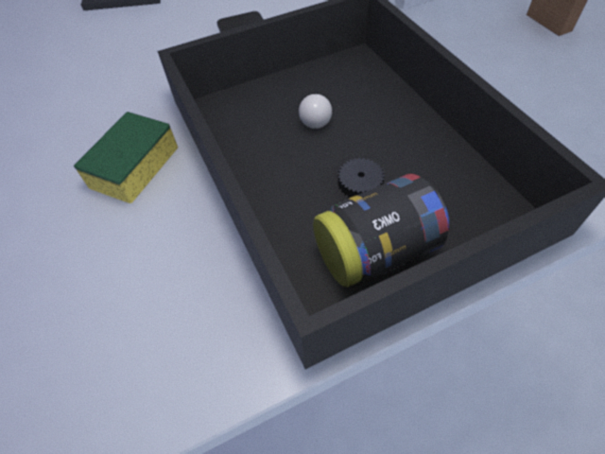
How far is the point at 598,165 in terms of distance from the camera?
1.57 metres

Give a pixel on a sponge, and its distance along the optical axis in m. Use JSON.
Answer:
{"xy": [127, 156], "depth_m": 0.469}

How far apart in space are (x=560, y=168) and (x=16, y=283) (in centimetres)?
53.6

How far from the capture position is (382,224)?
1.179ft

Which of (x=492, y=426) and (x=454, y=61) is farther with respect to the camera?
(x=492, y=426)

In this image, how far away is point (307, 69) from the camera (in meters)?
0.60

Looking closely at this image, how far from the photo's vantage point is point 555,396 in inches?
44.22

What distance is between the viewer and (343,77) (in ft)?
1.94

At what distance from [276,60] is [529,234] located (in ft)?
1.30

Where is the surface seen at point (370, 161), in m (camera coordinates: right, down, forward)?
(0.075, -0.073, 0.480)

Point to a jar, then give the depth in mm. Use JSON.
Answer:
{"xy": [381, 229], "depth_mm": 358}

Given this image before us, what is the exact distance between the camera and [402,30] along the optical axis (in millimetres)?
542

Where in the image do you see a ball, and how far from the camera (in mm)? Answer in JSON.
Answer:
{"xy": [315, 111], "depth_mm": 503}

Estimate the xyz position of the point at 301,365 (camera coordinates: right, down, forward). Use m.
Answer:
(-0.001, 0.119, 0.370)

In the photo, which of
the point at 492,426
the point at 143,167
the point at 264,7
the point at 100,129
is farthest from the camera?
the point at 492,426

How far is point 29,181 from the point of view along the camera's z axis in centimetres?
50.7

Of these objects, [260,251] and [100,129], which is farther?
[100,129]

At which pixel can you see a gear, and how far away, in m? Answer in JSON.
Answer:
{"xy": [359, 177], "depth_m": 0.467}

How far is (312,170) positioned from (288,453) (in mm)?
855

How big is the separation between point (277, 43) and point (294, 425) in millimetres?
927

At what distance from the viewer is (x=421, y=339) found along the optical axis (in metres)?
0.40
